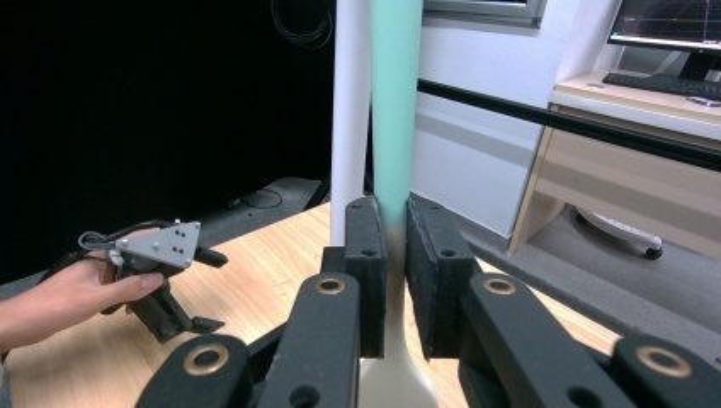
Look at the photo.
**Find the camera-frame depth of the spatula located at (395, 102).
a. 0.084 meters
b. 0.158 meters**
a.

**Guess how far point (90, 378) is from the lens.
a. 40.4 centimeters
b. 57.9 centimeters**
a.

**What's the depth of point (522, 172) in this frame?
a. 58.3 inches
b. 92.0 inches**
a.

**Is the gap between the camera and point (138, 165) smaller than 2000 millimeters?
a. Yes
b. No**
a.

